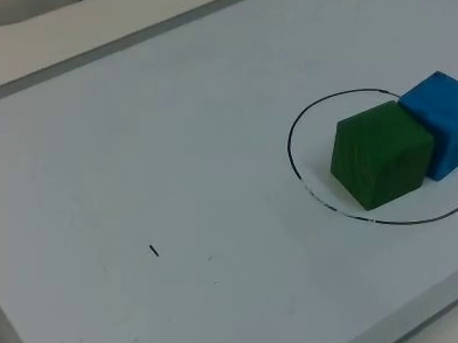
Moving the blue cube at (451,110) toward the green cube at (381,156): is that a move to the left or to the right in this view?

left

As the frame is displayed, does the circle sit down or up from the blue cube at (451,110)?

down

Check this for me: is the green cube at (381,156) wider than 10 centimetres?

nope

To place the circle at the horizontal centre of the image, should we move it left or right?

left

